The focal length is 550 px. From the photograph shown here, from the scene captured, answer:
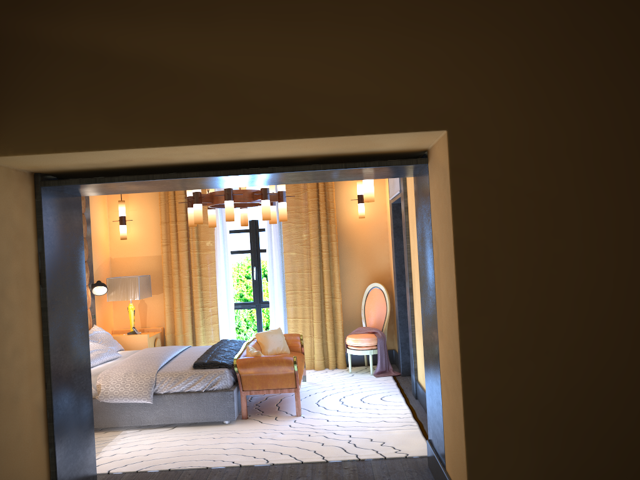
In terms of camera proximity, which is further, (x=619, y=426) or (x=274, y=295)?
(x=274, y=295)

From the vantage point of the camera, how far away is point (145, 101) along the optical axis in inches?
115

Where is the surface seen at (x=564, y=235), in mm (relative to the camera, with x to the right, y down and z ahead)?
(1284, -86, 2908)

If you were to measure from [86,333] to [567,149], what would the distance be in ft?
11.1

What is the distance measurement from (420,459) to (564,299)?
6.24 feet

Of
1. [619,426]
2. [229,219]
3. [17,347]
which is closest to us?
[619,426]

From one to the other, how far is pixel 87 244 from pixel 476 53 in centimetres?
556

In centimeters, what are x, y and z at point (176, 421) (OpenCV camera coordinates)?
(-136, 161, 526)

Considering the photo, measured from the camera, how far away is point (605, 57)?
2908 millimetres

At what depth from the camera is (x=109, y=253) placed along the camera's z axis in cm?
773

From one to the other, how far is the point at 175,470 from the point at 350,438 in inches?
57.0

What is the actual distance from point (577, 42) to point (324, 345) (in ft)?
17.7

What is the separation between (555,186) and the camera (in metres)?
2.91

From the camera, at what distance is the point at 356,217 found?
772 cm

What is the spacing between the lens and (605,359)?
2.90 metres

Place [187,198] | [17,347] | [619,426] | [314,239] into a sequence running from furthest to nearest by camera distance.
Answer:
[314,239]
[187,198]
[17,347]
[619,426]

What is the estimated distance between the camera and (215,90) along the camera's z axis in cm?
293

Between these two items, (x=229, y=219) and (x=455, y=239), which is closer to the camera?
(x=455, y=239)

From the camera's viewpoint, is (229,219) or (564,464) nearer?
(564,464)

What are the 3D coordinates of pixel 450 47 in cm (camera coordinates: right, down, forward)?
(69, -108, 292)

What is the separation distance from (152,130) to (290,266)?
475cm

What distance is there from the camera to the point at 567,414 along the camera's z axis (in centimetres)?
291

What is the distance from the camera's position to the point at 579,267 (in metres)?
2.91
